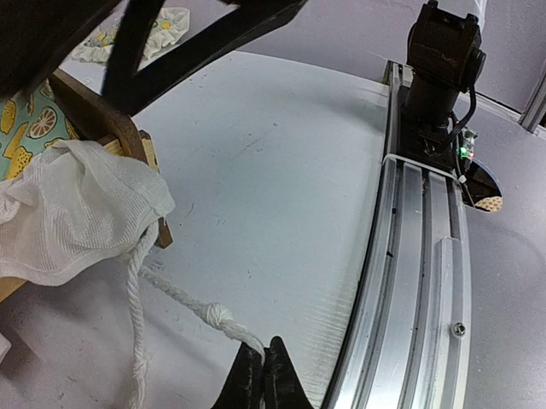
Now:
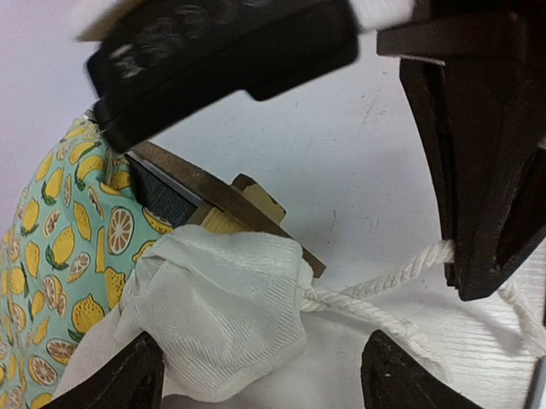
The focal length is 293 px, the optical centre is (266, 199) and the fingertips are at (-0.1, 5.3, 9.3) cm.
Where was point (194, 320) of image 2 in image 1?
[70, 198]
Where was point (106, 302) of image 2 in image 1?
[2, 177]
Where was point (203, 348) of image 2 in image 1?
[68, 220]
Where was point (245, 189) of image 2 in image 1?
[142, 138]
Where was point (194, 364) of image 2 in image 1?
[55, 235]
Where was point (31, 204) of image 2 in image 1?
out of view
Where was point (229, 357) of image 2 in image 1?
[82, 238]
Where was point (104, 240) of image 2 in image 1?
[24, 132]
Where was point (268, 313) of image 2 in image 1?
[121, 215]
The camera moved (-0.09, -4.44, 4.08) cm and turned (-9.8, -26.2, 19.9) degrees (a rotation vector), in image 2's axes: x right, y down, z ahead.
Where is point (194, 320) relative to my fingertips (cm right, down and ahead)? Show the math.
In image 1: (70, 198)
Lens distortion: large, but it mostly cancels out here
Corrected for the turn = (70, 198) rotated by (9.8, 26.2, -19.9) degrees = (226, 187)
Shift in y = 187 - 320 = -133 px
Pixels from centre = 187 - 199 = -12 px
Depth = (focal length * move down - pixels from centre * move ahead) / shift = (293 * (-4.44) - (-12) * 4.08) / (-133) = (-1300.92 - (-48.96)) / (-133) = -1251.96 / (-133) = 9.4 cm
Right of the camera: about -2.5 cm
Down from the camera: about 4.2 cm
Offset = (right, down, depth) - fingertips = (-2.5, 4.2, 9.4) - (-0.1, 5.3, 9.3) = (-2.4, -1.1, 0.1) cm
Between the fingers? maybe
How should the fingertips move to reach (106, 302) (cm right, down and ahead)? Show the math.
In image 1: (2, 177)
Lens distortion: large, but it mostly cancels out here
Corrected for the turn = (2, 177) rotated by (9.8, 26.2, -19.9) degrees = (179, 188)
Shift in y = 188 - 302 = -114 px
Pixels from centre = 188 - 199 = -11 px
Depth = (focal length * move down - pixels from centre * move ahead) / shift = (293 * (-4.44) - (-11) * 4.08) / (-114) = (-1300.92 - (-44.88)) / (-114) = -1256.04 / (-114) = 11.0 cm
Right of the camera: about -7.0 cm
Down from the camera: about 4.6 cm
Offset = (right, down, depth) - fingertips = (-7.0, 4.6, 11.0) - (-0.1, 5.3, 9.3) = (-6.9, -0.7, 1.7) cm
Between the fingers? no
